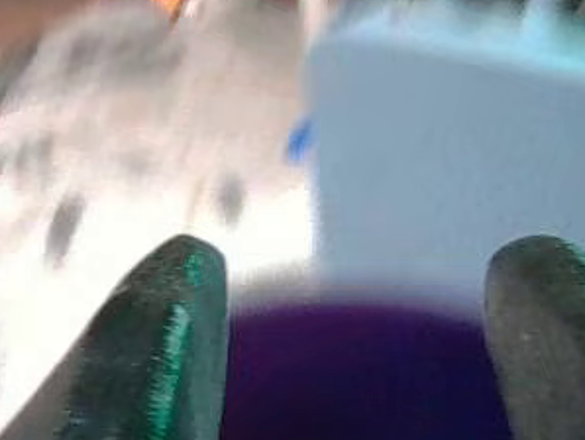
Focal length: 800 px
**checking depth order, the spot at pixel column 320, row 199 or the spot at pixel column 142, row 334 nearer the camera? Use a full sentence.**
Of the spot at pixel column 320, row 199 and the spot at pixel column 142, row 334, the one in front from the camera's view is the spot at pixel column 142, row 334.

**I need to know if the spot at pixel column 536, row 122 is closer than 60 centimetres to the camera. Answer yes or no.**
Yes.

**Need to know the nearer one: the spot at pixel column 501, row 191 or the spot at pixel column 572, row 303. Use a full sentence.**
Weighing the spot at pixel column 501, row 191 against the spot at pixel column 572, row 303 for camera distance, the nearer is the spot at pixel column 572, row 303.

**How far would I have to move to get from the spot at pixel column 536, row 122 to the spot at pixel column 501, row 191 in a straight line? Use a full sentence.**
The segment joining the spot at pixel column 536, row 122 and the spot at pixel column 501, row 191 has a length of 4.2 centimetres.

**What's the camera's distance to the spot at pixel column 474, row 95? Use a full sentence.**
The spot at pixel column 474, row 95 lies at roughly 37.7 centimetres from the camera.

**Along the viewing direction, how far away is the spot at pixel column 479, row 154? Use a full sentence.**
The camera sees the spot at pixel column 479, row 154 at a depth of 39.0 centimetres.

